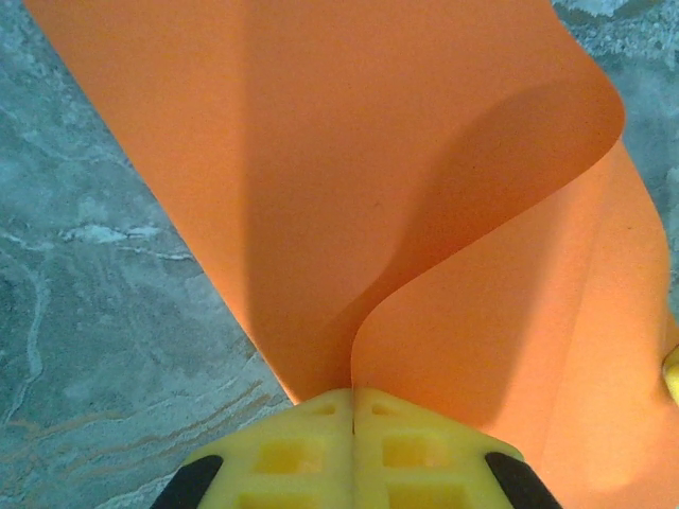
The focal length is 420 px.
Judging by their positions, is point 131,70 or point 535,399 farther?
point 535,399

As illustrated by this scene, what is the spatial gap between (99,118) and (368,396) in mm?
76

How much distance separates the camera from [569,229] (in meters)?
0.10

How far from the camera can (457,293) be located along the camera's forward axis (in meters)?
0.10

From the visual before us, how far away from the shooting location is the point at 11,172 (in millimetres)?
77

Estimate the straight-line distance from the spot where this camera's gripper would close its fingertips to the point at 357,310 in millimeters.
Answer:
23

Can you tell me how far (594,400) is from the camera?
0.11 m

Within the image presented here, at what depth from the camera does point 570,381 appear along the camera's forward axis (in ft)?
0.35

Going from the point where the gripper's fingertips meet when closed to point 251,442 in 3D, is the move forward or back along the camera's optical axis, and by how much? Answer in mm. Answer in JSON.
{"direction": "back", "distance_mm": 25}

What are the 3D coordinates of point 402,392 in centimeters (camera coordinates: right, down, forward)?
(1.3, 3.1, 9.5)

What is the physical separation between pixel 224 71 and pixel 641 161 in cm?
10.5

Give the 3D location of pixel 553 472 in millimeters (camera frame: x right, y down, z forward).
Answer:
(55, 57, 108)

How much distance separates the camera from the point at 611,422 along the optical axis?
11.0 cm

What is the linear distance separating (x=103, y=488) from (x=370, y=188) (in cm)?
8.4

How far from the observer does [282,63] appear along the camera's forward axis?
3.31 inches

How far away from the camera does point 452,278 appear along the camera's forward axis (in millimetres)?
96

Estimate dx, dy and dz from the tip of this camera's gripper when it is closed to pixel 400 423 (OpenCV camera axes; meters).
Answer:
(0.009, -0.005, -0.020)

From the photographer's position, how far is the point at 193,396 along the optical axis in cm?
8.7

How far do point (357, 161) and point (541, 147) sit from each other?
0.150 feet

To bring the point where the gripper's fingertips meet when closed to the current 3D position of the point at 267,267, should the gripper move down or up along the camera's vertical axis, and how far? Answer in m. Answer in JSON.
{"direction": "up", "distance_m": 0.032}

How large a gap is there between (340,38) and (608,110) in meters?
0.07

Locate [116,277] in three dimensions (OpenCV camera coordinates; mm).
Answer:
(-45, 4, 82)

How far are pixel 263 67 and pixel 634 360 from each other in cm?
11.7
